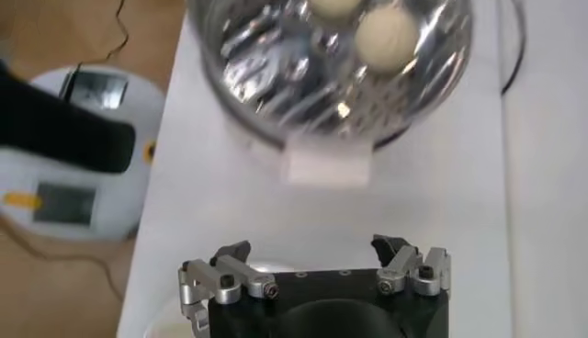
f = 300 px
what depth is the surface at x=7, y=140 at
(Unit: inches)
About 26.4 inches
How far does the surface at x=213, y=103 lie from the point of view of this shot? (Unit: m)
About 0.495 meters
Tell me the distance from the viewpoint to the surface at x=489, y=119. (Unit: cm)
About 56.3 centimeters
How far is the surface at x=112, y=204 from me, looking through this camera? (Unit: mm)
About 900 millimeters
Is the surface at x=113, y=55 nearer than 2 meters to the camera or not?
Yes
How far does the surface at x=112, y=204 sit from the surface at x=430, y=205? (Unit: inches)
About 34.3 inches
